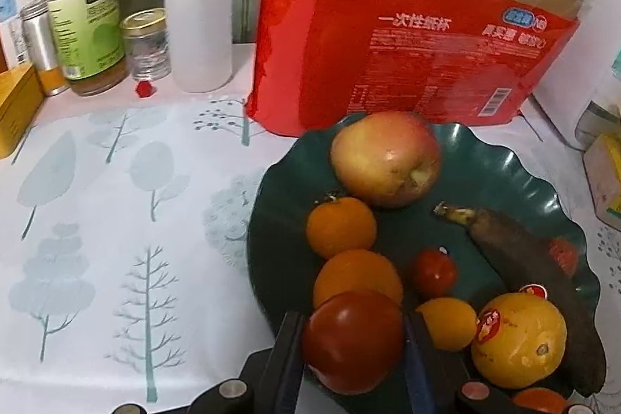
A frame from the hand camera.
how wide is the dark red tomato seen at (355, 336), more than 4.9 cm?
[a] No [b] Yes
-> a
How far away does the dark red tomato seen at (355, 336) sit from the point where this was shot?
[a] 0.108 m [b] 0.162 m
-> a
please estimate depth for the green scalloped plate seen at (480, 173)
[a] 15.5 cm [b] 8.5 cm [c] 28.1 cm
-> c
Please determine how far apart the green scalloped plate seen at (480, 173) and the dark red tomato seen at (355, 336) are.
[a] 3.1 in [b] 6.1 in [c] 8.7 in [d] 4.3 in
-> c
